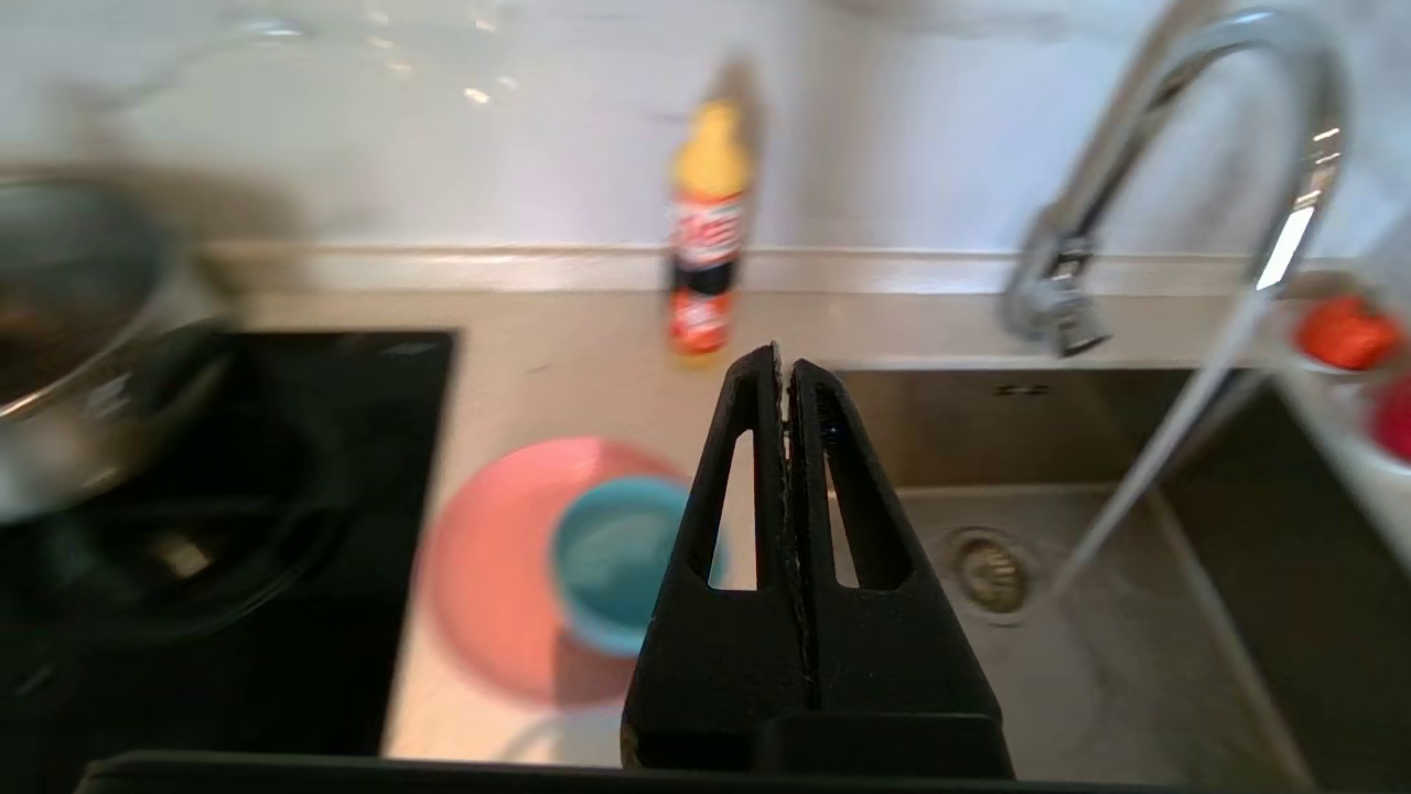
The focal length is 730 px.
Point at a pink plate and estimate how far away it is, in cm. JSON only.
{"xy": [487, 555], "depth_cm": 50.4}
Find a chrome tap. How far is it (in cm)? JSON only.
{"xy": [1045, 307], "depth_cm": 66.7}
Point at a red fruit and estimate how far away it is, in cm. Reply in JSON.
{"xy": [1349, 338], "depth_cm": 68.3}
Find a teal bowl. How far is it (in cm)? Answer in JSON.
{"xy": [614, 536], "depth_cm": 52.5}
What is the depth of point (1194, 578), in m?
0.809
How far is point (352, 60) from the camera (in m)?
0.527
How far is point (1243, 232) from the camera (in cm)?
71.5
